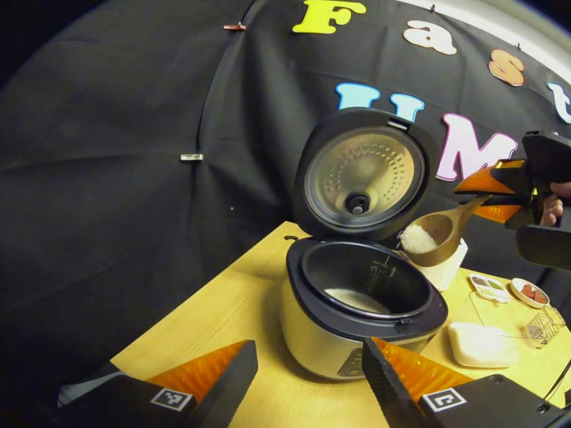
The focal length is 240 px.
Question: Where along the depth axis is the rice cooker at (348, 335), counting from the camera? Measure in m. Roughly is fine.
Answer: 0.21 m.

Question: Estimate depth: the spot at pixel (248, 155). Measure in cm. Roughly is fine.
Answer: 89 cm.

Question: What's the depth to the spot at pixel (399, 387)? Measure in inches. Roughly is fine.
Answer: 3 in.

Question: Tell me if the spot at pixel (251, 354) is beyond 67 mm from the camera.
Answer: Yes.

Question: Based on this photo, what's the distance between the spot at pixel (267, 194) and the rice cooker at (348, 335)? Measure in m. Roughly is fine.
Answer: 0.74 m.

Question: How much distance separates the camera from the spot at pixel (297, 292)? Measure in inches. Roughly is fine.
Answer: 11 in.

